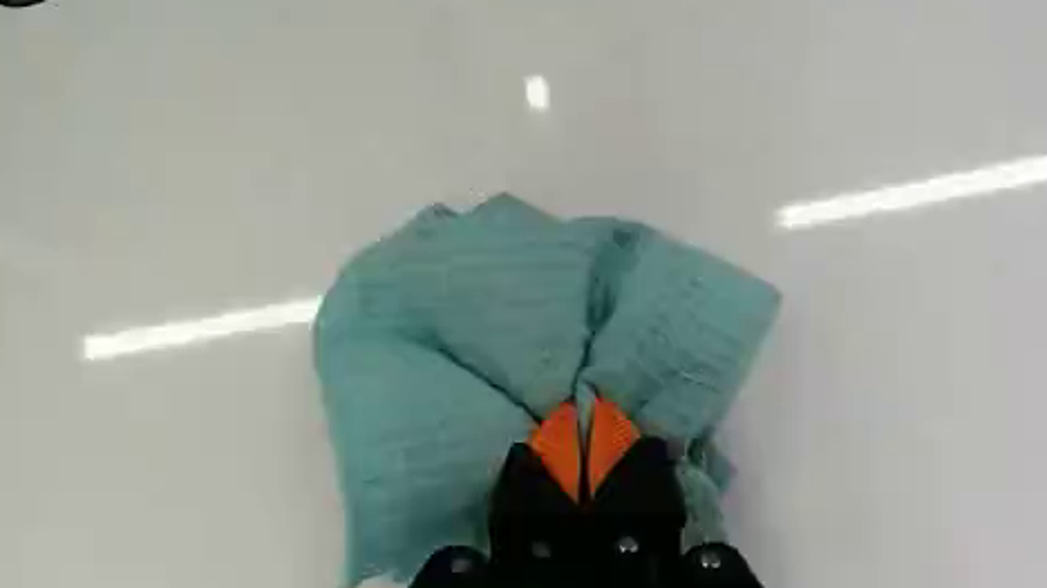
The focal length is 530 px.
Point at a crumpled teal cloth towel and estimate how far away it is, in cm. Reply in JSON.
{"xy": [435, 325], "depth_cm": 18.4}
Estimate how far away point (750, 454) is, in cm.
20.7
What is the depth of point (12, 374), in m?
0.248
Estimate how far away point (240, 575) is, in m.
0.211
